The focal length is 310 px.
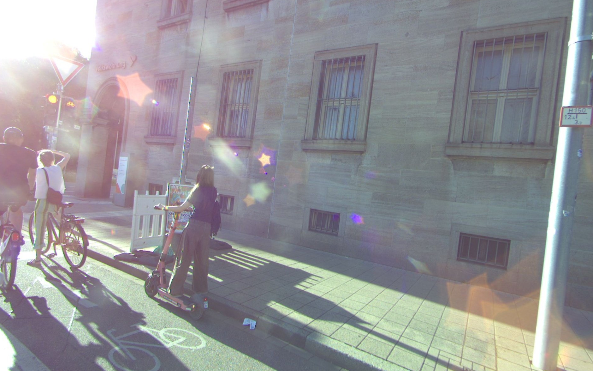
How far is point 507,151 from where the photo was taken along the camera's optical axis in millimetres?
5670

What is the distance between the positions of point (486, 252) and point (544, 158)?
1.88m

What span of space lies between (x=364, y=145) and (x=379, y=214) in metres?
1.53

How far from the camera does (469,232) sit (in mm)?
5939

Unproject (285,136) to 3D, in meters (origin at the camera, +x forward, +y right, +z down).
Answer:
(8.33, -0.30, -1.26)

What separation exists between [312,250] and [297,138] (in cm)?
277

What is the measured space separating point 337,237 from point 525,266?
361cm

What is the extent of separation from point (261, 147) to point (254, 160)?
1.37ft

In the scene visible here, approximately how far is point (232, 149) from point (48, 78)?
126ft

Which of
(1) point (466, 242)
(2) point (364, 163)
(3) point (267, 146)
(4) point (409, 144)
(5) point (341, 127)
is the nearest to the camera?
(1) point (466, 242)

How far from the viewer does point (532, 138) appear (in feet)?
19.0

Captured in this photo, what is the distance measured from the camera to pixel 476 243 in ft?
19.7

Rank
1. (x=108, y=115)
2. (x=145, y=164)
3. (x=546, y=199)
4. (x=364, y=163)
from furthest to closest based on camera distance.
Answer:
(x=108, y=115)
(x=145, y=164)
(x=364, y=163)
(x=546, y=199)

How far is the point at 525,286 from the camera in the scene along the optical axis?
5.41 metres

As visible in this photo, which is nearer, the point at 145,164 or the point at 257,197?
the point at 257,197

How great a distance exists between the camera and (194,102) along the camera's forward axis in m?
5.94

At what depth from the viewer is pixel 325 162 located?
25.1 ft

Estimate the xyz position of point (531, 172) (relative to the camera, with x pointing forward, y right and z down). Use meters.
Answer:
(5.53, 4.16, -0.23)

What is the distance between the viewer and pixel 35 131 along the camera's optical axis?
133ft

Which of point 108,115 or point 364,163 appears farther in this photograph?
point 108,115

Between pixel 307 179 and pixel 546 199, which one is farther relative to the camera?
pixel 307 179

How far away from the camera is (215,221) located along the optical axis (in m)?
4.00

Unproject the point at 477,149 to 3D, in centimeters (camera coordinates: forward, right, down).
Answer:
(590, 341, -66)
